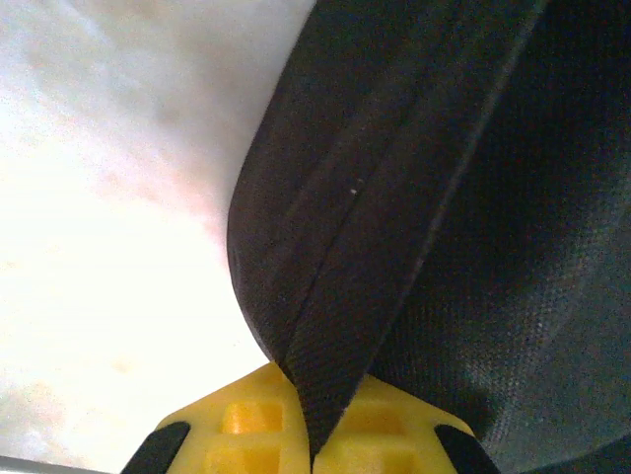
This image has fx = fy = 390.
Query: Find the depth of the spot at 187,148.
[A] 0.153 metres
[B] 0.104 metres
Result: [A] 0.153 metres
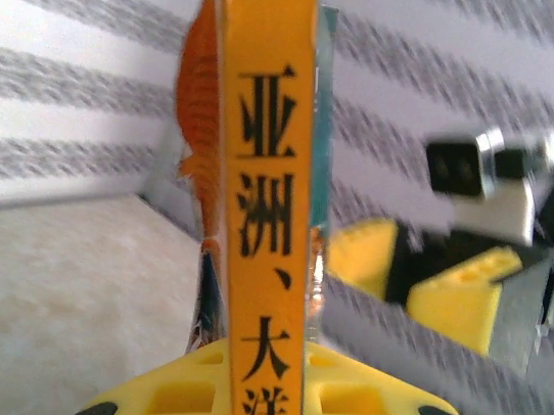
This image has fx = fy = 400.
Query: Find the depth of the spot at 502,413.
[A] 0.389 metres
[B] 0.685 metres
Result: [B] 0.685 metres
